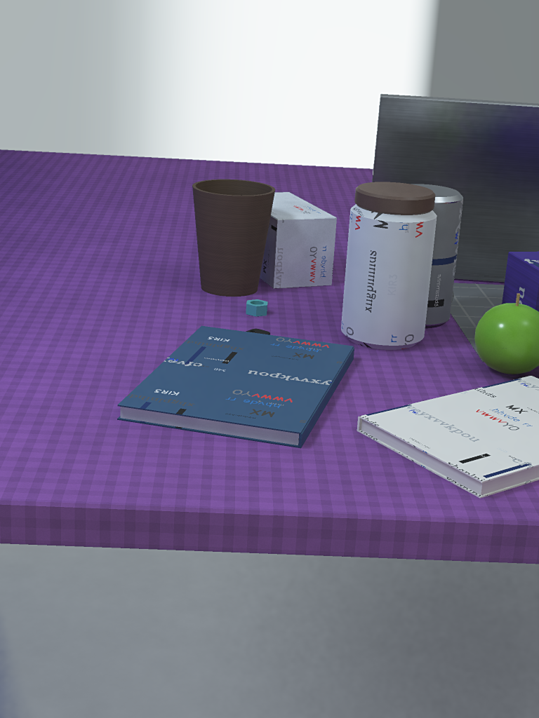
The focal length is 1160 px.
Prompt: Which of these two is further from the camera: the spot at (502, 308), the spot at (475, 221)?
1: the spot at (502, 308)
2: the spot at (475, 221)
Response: 2

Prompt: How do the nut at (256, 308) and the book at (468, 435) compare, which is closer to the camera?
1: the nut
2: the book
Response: 2

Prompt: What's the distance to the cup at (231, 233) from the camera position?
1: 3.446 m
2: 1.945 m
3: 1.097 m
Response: 3

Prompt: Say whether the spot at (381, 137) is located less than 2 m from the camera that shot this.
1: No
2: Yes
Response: 2

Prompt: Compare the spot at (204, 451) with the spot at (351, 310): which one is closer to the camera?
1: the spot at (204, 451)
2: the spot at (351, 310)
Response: 1

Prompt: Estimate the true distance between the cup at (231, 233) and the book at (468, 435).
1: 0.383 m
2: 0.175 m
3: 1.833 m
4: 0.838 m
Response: 1

